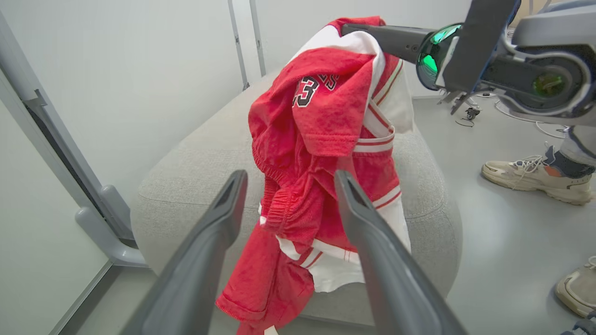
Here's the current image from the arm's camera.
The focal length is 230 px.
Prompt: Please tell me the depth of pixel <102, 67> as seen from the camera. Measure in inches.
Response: Roughly 22.8 inches.

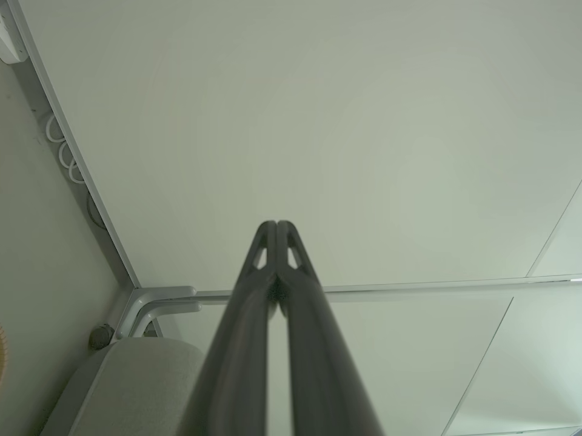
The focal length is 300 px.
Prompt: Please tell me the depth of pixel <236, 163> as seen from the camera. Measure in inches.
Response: Roughly 26.5 inches.

